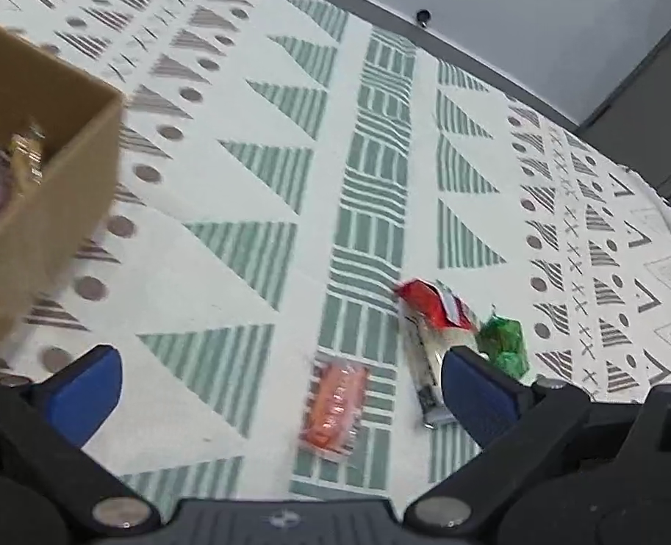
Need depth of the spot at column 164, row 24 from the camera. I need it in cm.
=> 42.8
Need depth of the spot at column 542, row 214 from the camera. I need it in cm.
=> 51.7
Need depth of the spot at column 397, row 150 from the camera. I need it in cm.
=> 46.8
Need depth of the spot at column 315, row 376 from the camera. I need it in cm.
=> 31.9
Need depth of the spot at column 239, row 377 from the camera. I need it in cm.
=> 29.4
